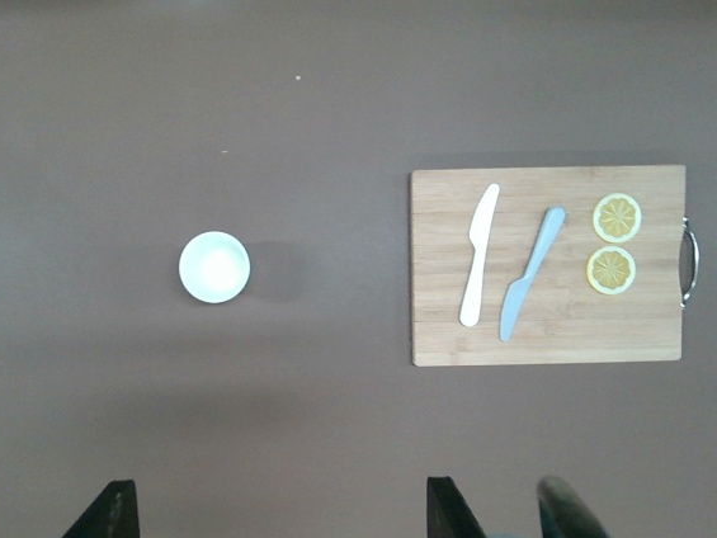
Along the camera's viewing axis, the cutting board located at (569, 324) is 608 millimetres out.
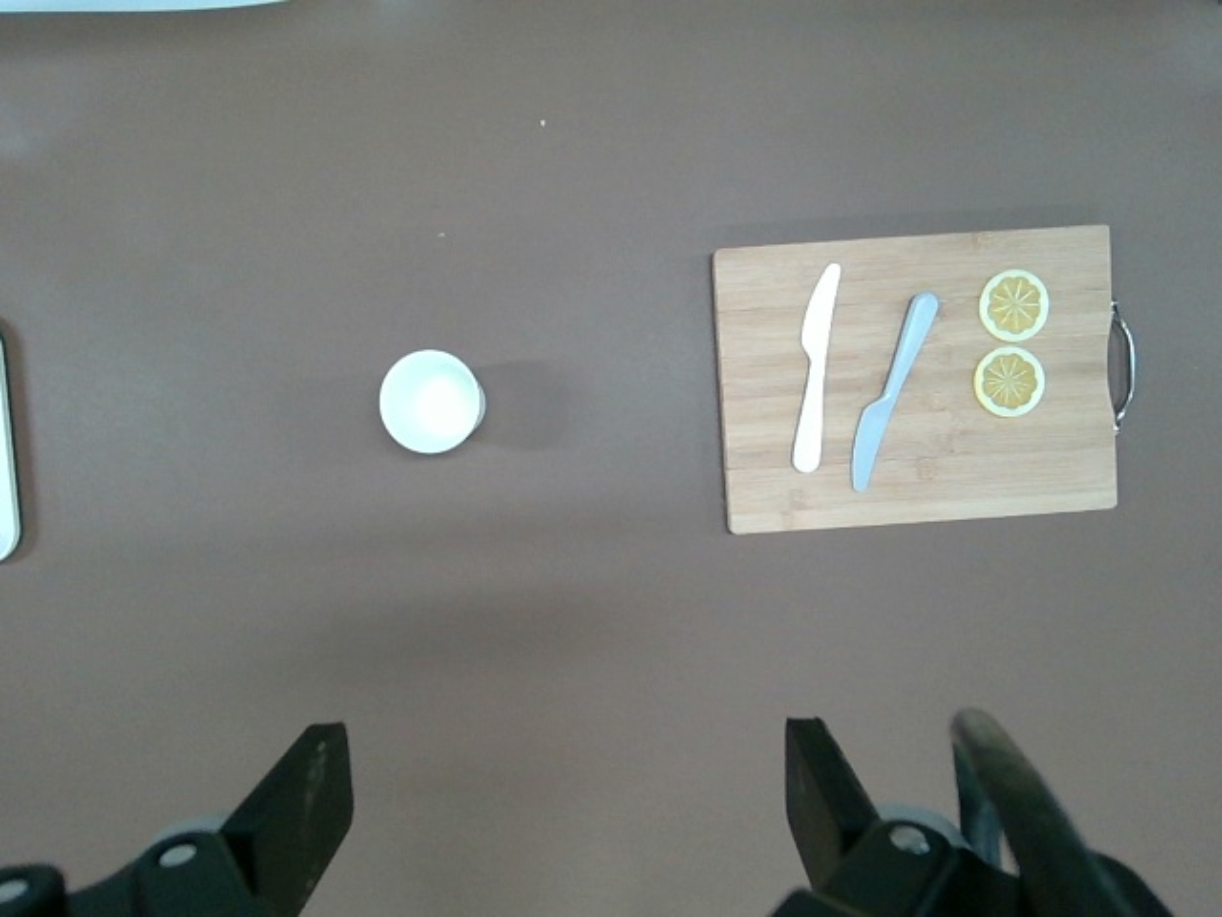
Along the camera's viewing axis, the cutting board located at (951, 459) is 630 millimetres out.
